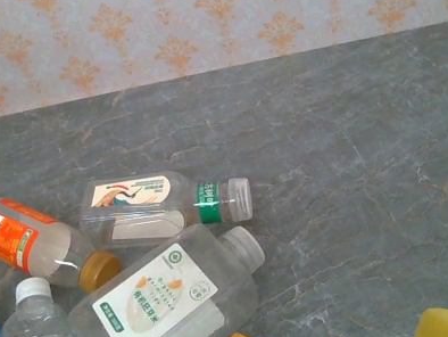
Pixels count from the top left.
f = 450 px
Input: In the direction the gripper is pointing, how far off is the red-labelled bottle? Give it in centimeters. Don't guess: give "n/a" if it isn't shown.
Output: The approach-axis offset between the TCP and the red-labelled bottle is 27.0 cm.
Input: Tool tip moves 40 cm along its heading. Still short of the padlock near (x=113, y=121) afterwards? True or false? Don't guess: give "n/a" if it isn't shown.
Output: n/a
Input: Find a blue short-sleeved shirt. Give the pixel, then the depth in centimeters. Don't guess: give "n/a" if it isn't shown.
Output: n/a
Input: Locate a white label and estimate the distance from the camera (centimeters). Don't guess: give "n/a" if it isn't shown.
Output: (x=165, y=309), 34.3 cm
